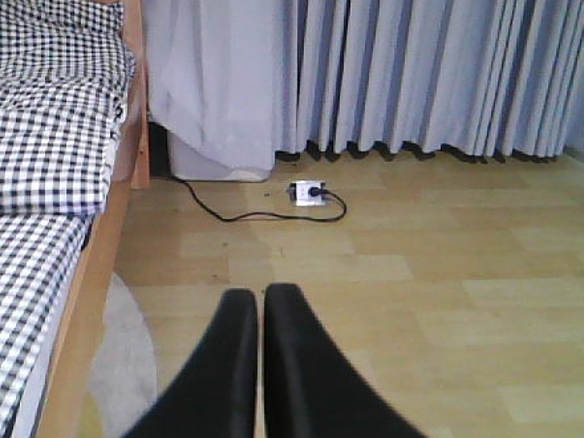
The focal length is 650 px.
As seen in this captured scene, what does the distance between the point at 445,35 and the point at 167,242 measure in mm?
1147

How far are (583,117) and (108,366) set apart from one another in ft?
6.178

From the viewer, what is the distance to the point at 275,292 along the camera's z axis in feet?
0.379

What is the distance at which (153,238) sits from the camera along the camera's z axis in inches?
73.29

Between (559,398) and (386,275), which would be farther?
(386,275)

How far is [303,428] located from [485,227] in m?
2.050

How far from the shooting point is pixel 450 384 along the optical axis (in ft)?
4.817

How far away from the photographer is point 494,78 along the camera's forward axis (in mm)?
2262

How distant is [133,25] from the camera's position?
5.991 feet

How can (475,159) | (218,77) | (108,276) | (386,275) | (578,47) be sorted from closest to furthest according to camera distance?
(108,276), (386,275), (218,77), (578,47), (475,159)

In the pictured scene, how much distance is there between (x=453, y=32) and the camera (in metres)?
2.175

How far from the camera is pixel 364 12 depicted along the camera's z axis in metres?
2.111

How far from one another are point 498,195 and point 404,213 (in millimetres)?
366

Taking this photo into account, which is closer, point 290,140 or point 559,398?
point 559,398

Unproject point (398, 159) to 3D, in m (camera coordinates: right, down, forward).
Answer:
(0.392, -0.218, 2.425)

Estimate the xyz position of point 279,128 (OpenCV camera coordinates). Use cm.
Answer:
(-4.2, -31.4, 225.2)

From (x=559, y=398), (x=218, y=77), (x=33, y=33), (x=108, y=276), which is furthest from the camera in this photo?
(x=218, y=77)

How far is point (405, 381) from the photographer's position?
4.795 ft

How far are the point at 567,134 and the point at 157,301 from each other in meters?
1.668

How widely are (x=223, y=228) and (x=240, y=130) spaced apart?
34.6 centimetres

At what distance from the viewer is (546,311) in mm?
1709

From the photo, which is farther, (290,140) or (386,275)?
(290,140)

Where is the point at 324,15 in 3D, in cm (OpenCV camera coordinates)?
(10.7, -66.6, 211.5)
